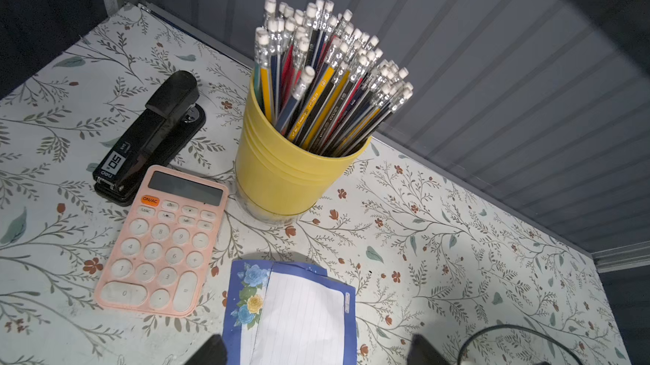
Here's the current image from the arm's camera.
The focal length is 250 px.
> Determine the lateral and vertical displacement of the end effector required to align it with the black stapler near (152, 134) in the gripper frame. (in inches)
left: 6.6, up: 1.3
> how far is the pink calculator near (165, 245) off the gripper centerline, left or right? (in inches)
left: 6.0
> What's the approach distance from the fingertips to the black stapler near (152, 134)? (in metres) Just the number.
0.198
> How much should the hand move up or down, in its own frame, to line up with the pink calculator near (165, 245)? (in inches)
down: 2.3
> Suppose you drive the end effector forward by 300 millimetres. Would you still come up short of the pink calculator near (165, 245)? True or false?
False.
